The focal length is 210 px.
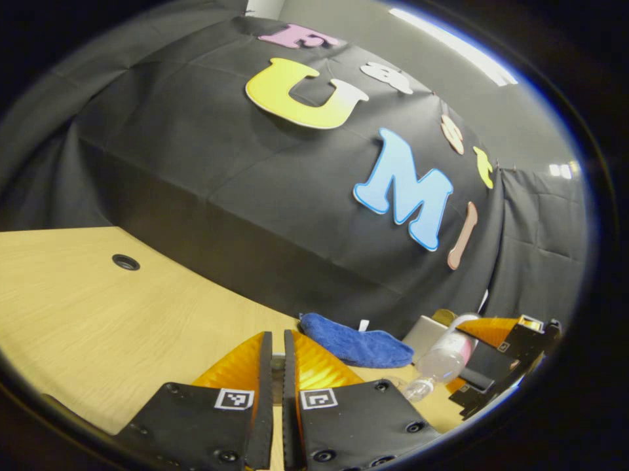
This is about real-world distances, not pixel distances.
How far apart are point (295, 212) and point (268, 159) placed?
0.518 ft

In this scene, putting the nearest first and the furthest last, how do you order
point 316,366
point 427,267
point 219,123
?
point 316,366, point 219,123, point 427,267

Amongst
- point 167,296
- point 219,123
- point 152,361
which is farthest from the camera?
point 219,123

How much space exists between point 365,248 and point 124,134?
76.1 cm

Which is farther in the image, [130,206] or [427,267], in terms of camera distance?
[427,267]

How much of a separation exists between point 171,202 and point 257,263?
10.35 inches

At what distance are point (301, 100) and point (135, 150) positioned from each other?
47.5cm

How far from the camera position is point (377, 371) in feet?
1.21

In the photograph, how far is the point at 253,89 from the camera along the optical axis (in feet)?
1.39

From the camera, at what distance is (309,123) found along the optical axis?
481 mm

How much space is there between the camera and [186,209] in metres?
0.41

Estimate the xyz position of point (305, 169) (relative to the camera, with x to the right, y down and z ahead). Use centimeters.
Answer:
(-1.7, -18.5, 49.1)

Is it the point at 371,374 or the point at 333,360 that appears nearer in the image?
the point at 333,360

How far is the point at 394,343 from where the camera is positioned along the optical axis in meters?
0.54

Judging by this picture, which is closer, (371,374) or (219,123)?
(371,374)

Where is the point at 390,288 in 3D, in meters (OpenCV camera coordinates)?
(0.239, 0.180, 0.595)

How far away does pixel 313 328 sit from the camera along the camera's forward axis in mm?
396

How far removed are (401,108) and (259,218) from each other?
0.71 meters

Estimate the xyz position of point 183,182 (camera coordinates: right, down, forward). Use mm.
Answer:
(-292, -144, 396)

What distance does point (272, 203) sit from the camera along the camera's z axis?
18.43 inches

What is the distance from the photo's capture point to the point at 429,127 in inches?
25.81

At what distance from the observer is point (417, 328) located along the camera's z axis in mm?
602

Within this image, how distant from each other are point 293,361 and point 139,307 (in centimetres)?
23.5
